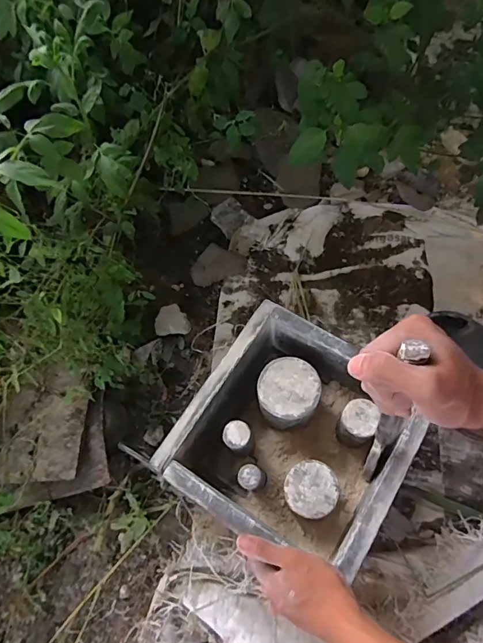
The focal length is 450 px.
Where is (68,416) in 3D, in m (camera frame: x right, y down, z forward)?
(-0.233, 0.127, 0.621)

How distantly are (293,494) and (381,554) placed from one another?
182mm

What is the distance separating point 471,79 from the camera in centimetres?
79.5

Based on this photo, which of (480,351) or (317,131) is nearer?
(317,131)

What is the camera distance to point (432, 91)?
82.1 cm

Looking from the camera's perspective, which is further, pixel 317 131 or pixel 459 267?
pixel 459 267

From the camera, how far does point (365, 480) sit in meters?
0.558

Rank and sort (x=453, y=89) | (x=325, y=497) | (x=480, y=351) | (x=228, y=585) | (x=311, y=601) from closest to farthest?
(x=311, y=601) < (x=325, y=497) < (x=228, y=585) < (x=480, y=351) < (x=453, y=89)

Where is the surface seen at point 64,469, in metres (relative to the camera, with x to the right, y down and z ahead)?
(-0.224, 0.188, 0.587)

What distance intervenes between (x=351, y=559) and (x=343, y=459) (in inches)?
5.58

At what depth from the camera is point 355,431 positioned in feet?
1.668

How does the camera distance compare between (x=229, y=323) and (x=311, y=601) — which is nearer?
(x=311, y=601)

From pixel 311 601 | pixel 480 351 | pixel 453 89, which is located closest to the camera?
pixel 311 601

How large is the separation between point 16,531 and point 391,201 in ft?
2.433

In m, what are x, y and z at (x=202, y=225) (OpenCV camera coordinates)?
(-0.064, -0.163, 0.760)

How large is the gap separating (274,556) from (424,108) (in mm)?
759

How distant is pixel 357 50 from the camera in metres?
0.760

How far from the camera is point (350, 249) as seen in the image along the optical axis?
2.450 feet

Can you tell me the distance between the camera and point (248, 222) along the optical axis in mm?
750

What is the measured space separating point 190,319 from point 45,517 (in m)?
0.330

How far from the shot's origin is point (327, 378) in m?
0.618

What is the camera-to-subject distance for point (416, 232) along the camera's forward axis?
29.17 inches

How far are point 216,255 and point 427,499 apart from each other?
457 mm
